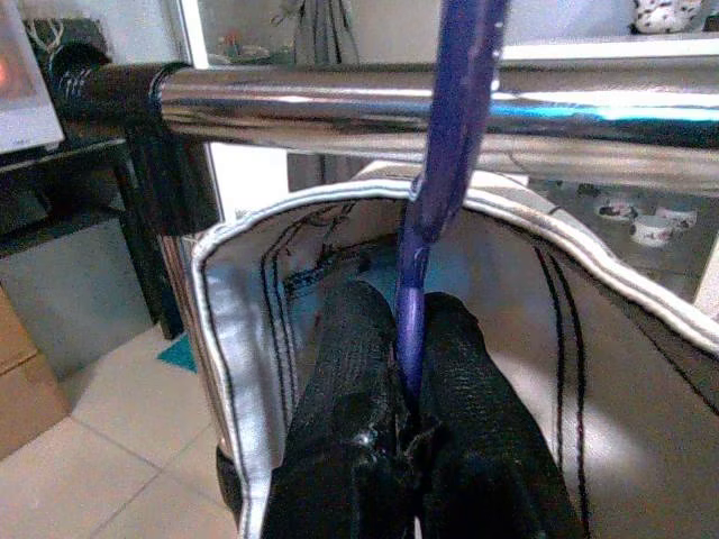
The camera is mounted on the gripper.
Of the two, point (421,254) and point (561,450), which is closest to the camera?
point (421,254)
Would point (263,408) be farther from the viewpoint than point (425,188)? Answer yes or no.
yes
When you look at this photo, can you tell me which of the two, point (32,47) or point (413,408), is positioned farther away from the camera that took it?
point (32,47)
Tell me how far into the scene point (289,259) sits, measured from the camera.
127 millimeters
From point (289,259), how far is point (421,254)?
59 millimeters
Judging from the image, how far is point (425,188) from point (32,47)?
1253 millimeters
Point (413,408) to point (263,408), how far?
87 millimeters
